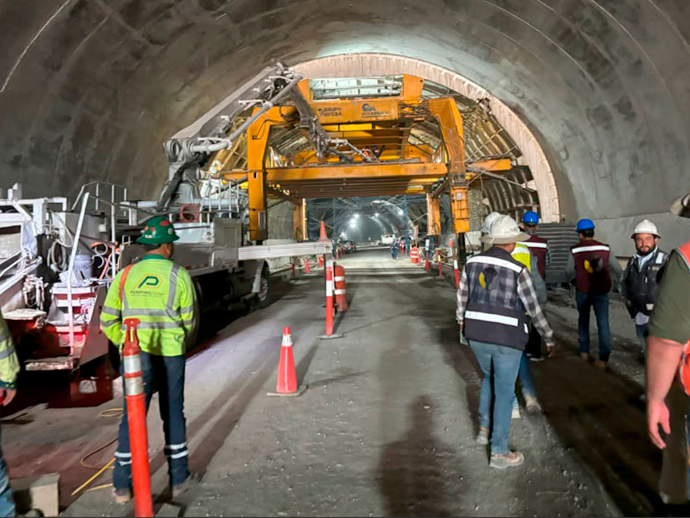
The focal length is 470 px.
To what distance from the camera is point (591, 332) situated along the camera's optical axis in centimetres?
772

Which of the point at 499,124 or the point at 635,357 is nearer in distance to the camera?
the point at 635,357

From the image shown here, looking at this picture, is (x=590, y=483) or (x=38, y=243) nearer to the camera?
(x=590, y=483)

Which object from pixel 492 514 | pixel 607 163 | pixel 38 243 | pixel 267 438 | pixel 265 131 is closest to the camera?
pixel 492 514

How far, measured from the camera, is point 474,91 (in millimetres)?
15839

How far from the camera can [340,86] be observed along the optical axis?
15.7 metres

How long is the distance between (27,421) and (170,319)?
2.79 m

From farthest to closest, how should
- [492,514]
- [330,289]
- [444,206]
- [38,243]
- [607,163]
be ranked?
[444,206] > [607,163] > [330,289] > [38,243] > [492,514]

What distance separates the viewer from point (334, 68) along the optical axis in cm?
1665

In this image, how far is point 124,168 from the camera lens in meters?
12.6

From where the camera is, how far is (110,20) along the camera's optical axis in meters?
9.14

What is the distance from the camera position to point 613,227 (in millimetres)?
10914

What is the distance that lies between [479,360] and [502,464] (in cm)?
74

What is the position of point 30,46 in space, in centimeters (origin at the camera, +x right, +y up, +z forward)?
(-555, 375, 818)

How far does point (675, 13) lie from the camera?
23.0 feet

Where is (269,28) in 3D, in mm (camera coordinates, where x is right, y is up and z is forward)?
(-2015, 6182, 12525)

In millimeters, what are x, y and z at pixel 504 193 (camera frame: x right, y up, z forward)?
(6431, 2655, 18917)

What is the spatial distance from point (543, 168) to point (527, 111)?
1.86 m

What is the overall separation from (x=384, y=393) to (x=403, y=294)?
8.03 metres

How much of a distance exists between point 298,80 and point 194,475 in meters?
10.4

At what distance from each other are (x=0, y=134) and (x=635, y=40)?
1143 cm

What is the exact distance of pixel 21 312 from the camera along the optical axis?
5.04 metres

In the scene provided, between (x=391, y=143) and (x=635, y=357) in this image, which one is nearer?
(x=635, y=357)
